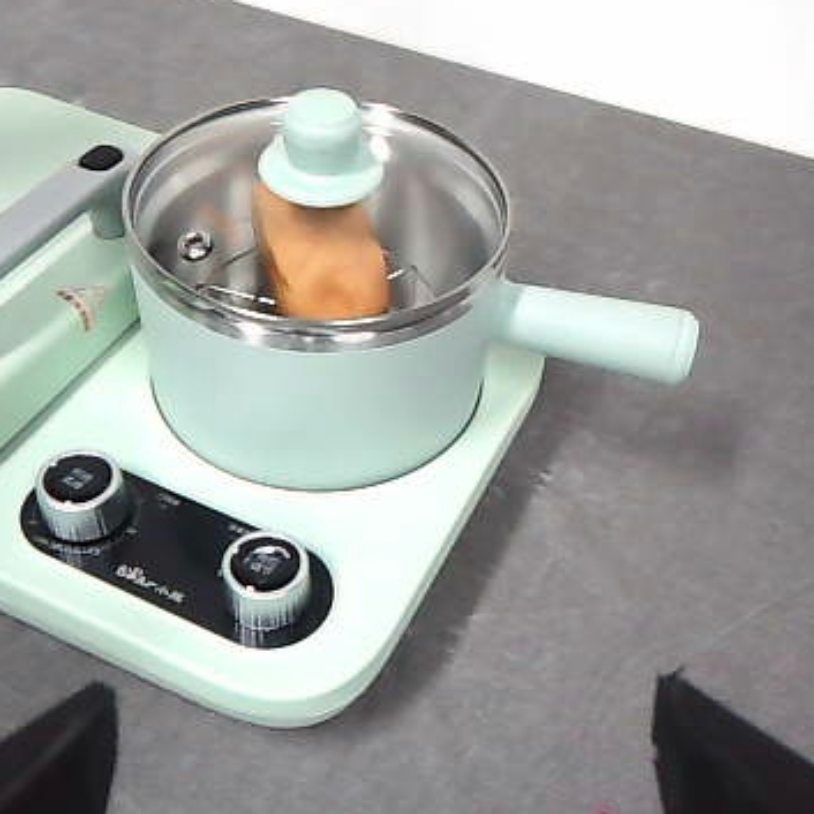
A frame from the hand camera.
Query: Can you see if the orange-brown potatoes at [328, 261] is left of the fingertips?
Result: yes
Query: Say whether the arm needs to shift left or right to align with the steamer at [319, 409].
Result: left
Query: On which side, left or right, of the fingers is the lid at [321, 146]?
Result: left
Query: wrist cam: the lid at [321, 146] above or below the jaws' center line, how far
Result: 4.2 centimeters up
